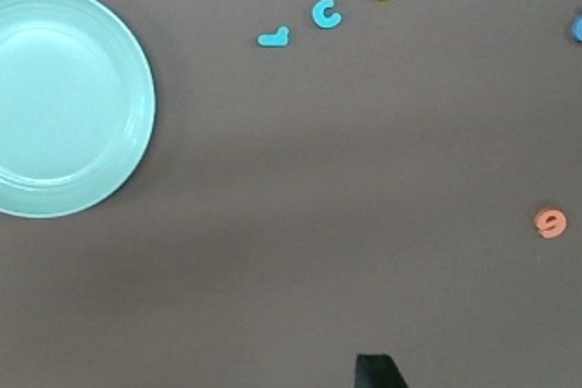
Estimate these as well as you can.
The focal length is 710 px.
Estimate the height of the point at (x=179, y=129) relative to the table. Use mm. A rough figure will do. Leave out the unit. 0
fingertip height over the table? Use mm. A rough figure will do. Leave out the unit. 457
